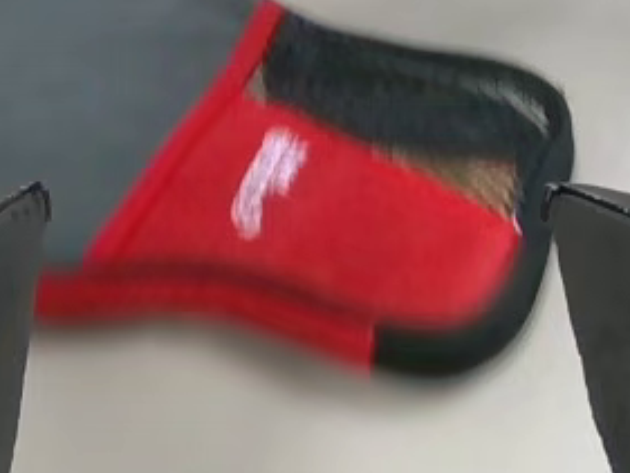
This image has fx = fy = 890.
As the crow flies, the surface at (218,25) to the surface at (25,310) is 204 millimetres.
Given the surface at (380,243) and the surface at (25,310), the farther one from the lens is the surface at (380,243).
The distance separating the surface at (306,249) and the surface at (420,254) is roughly 28 millimetres.
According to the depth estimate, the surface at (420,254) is 226 millimetres from the camera.
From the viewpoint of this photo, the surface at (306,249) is 228 millimetres away.
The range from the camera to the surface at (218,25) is 285 millimetres.
